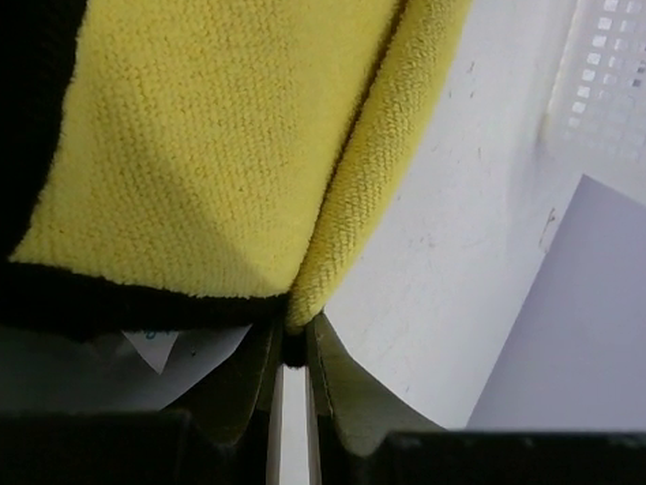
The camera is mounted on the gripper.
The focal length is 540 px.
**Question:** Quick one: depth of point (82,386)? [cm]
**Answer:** The camera is 11 cm from point (82,386).

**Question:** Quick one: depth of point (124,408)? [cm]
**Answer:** The camera is 12 cm from point (124,408).

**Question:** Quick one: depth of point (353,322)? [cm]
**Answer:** The camera is 22 cm from point (353,322).

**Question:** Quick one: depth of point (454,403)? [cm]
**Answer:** The camera is 48 cm from point (454,403).

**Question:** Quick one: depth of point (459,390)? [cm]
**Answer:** The camera is 48 cm from point (459,390).

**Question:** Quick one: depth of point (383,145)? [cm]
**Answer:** The camera is 15 cm from point (383,145).

